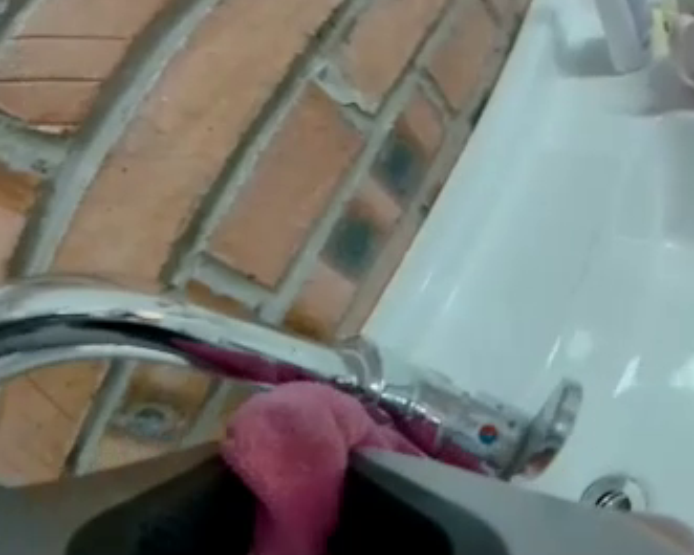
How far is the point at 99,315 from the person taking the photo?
7.7 cm

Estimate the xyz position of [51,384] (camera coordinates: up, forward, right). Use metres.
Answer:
(-0.058, 0.118, -0.153)

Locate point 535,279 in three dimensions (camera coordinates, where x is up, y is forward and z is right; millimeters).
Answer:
(-1, 225, 141)

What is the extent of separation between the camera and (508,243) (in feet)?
0.787

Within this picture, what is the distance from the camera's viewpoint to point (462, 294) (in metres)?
0.242

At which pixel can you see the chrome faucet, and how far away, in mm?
(105, 325), 80 mm

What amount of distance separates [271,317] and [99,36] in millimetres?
171

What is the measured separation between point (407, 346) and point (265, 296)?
119 millimetres

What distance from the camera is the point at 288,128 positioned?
0.156 meters

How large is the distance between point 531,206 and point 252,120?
217 millimetres

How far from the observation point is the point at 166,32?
10.5 cm

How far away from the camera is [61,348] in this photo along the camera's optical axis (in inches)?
2.81

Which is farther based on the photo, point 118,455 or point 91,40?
point 118,455

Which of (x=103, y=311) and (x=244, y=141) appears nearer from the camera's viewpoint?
(x=103, y=311)

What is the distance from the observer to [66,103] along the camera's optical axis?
3.57 inches

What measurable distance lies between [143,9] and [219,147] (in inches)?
2.92

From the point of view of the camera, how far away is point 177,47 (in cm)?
11.1

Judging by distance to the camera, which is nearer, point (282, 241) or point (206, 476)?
point (206, 476)
